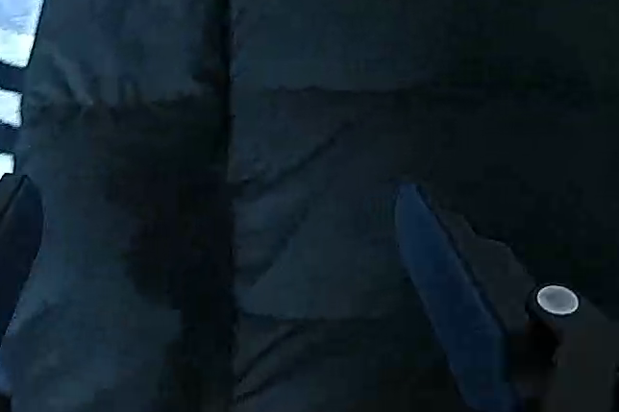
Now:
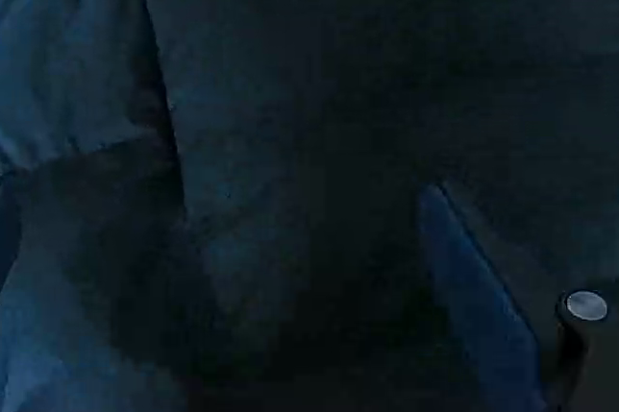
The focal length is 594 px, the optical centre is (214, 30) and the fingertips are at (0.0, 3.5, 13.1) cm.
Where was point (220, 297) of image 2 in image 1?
[245, 253]
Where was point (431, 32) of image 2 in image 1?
[490, 44]
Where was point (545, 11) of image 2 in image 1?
[604, 44]
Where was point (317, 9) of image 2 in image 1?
[386, 6]
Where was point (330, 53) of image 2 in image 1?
[390, 47]
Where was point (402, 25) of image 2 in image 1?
[463, 33]
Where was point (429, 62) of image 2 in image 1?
[484, 71]
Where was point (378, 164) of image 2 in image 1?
[417, 155]
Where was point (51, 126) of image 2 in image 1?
[118, 72]
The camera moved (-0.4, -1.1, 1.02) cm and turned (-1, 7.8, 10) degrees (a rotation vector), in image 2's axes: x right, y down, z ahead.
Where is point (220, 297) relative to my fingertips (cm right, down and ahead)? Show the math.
Match in image 1: (245, 253)
Lens distortion: too large to triangulate
Estimated depth ≈ 13.8 cm
Right of the camera ≈ 0.1 cm
Down from the camera ≈ 6.7 cm
Offset = (right, down, depth) - fingertips = (0.1, 6.7, 13.8) - (0.0, 3.5, 13.1) = (0.1, 3.2, 0.7) cm
Would the fingertips close on that exact spot? no
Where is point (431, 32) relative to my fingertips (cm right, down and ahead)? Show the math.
Match in image 1: (490, 44)
Lens distortion: too large to triangulate
Estimated depth ≈ 16.8 cm
Right of the camera ≈ 6.4 cm
Down from the camera ≈ 0.1 cm
Offset = (right, down, depth) - fingertips = (6.4, 0.1, 16.8) - (0.0, 3.5, 13.1) = (6.4, -3.4, 3.7) cm
Would the fingertips close on that exact spot? no
